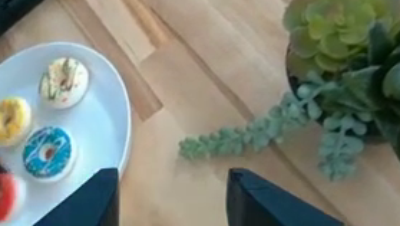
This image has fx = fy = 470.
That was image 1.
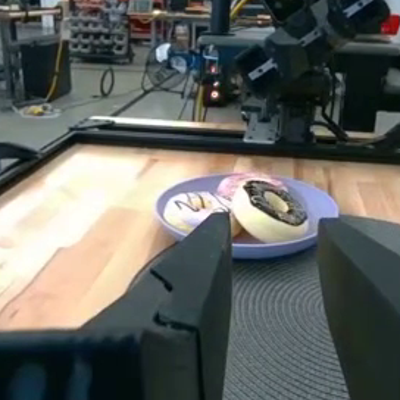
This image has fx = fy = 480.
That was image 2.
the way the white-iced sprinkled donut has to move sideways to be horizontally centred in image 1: right.
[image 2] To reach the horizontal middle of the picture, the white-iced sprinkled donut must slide left.
